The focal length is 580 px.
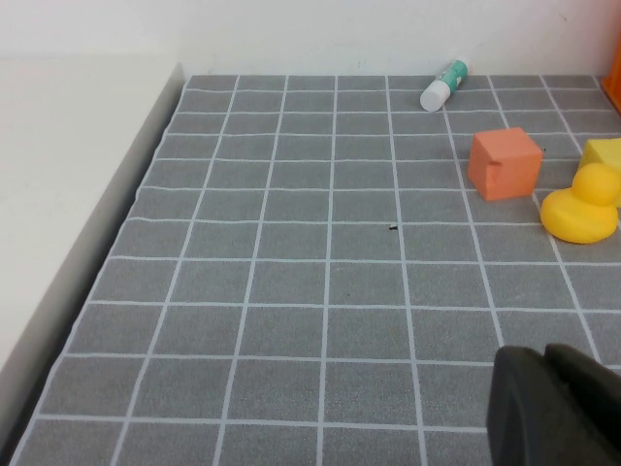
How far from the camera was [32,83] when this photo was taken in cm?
60.4

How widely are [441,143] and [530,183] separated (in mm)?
98

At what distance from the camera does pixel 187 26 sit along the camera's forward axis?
607 mm

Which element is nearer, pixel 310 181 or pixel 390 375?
pixel 390 375

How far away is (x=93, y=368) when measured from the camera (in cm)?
34.4

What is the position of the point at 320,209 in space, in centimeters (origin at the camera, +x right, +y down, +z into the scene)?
(1.0, -2.5, 45.3)

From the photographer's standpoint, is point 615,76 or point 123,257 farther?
point 615,76

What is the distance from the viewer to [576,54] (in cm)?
58.4

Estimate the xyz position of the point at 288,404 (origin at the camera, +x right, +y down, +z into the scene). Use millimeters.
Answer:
(-10, 89, 320)

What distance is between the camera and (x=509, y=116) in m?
0.553

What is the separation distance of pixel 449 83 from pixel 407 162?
0.412ft

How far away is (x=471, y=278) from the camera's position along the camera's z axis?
0.390m

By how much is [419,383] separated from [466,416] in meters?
0.030

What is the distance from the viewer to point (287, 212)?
17.79 inches

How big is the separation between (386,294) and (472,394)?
86 millimetres

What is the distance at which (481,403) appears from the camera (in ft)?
1.039

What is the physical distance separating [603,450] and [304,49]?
22.86 inches

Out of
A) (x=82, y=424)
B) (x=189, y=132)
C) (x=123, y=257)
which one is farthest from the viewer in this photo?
(x=189, y=132)

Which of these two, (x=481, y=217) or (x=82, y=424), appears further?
(x=481, y=217)

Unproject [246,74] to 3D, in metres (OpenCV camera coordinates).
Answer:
(-0.065, -0.181, 0.637)

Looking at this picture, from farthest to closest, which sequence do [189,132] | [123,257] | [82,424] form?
[189,132]
[123,257]
[82,424]

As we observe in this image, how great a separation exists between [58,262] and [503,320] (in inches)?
11.42

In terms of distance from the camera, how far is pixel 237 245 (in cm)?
42.4
